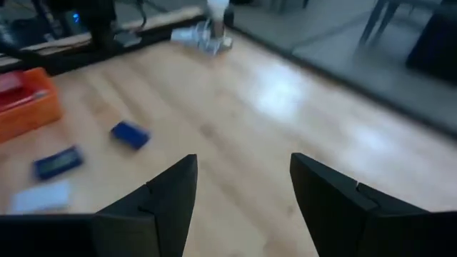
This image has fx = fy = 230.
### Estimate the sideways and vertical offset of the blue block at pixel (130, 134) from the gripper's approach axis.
177 mm left / 96 mm down.

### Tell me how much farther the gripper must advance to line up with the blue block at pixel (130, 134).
About 274 mm.

